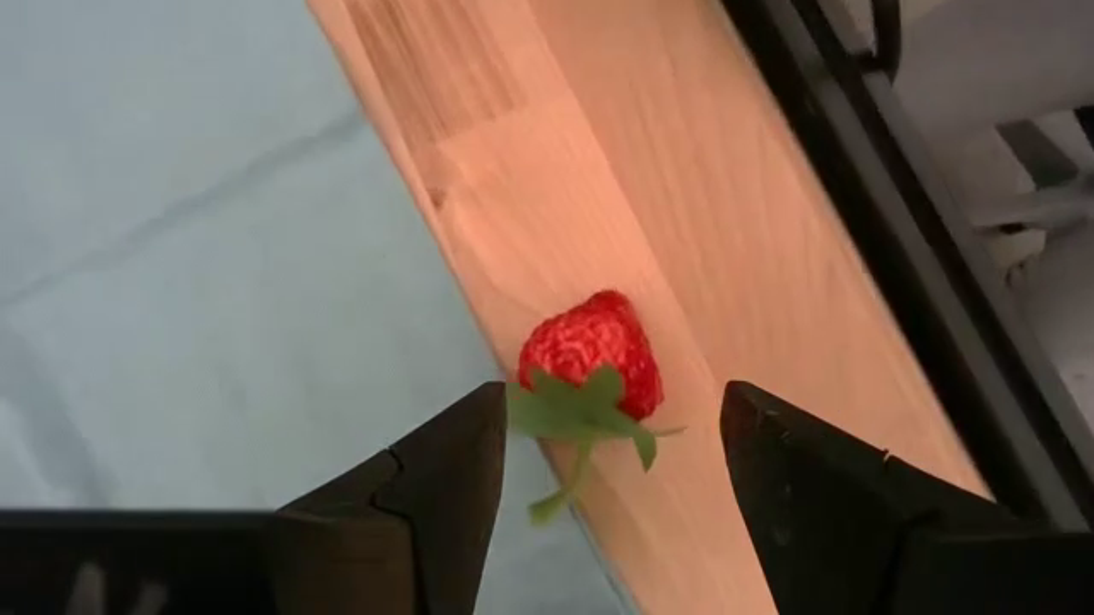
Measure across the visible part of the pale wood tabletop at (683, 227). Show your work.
True size ≈ 9.4 cm
Edge pixels: (485, 335), (807, 161)
Apparent size = sqrt((807 - 485)^2 + (335 - 161)^2) = 366 px
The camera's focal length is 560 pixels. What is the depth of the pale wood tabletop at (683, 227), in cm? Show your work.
Distance from the camera = focal length * true size / apparent size = 560 * 9.4 / 366 = 14.4 cm
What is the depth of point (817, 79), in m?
0.143
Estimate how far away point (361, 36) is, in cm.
14.8
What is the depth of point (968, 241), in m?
0.134
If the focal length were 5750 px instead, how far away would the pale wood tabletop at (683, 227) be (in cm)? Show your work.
Distance from the camera = focal length * true size / apparent size = 5750 * 9.4 / 366 = 147.7 cm
